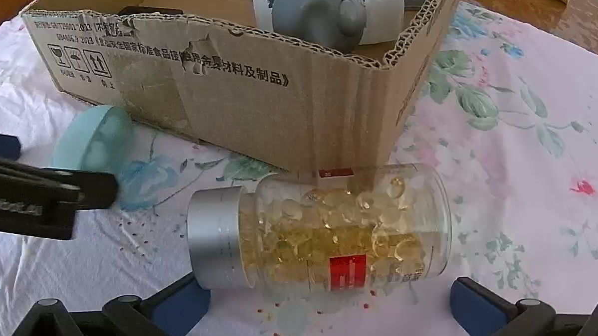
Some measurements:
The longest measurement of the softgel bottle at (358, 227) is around four inches.
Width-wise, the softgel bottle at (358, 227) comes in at two inches.
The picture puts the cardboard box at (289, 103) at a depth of five inches.
